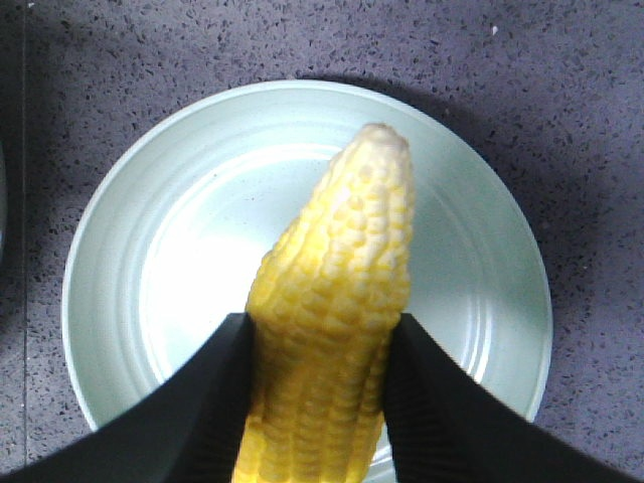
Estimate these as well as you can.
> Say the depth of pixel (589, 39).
about 21 cm
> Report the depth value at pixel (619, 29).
about 21 cm
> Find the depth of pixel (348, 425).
about 12 cm
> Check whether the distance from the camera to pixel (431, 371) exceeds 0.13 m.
no
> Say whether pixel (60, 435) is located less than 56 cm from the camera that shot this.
yes
